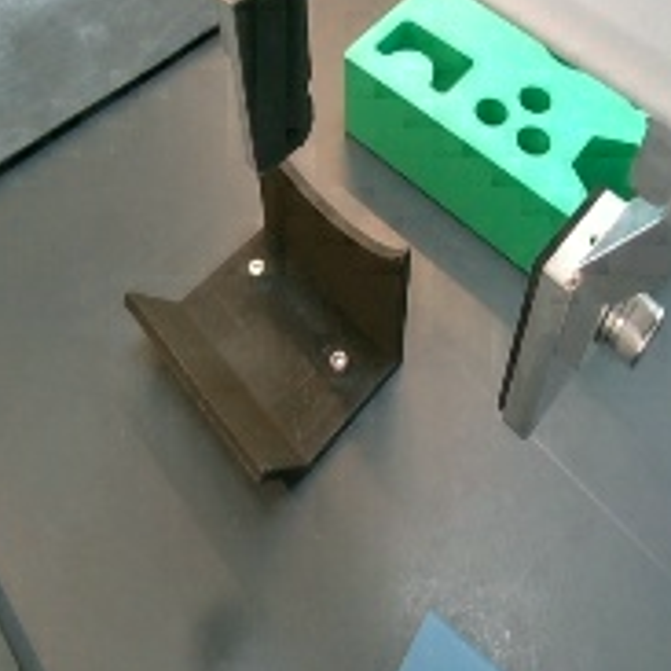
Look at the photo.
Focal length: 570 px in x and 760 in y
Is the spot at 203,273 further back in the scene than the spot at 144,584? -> Yes
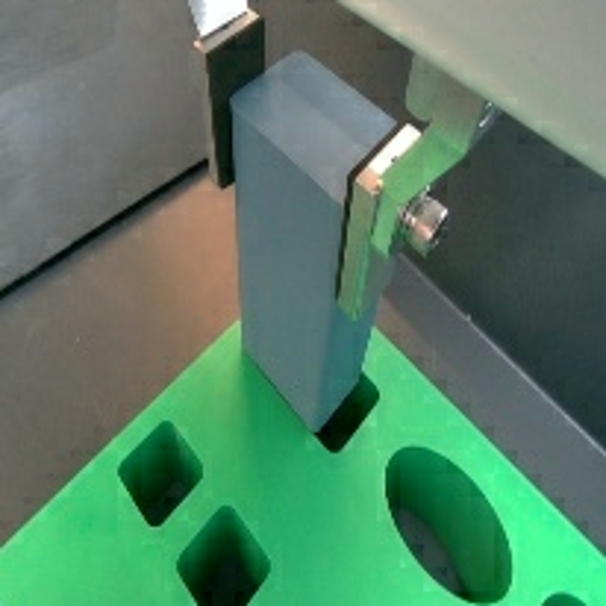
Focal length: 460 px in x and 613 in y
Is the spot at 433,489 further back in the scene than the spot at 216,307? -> No
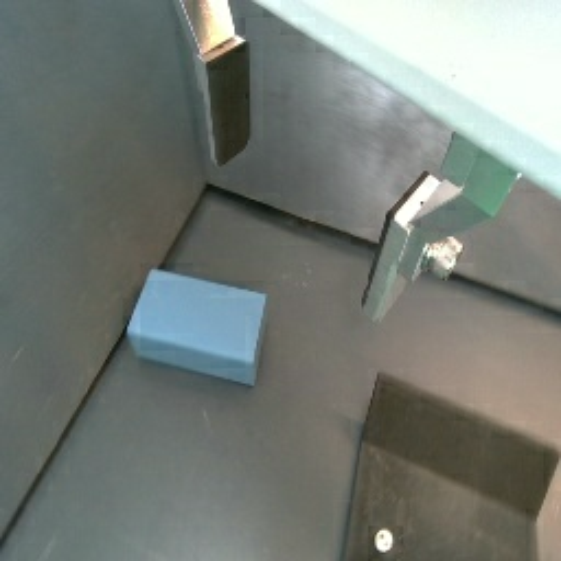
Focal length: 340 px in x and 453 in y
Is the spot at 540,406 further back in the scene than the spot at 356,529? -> Yes
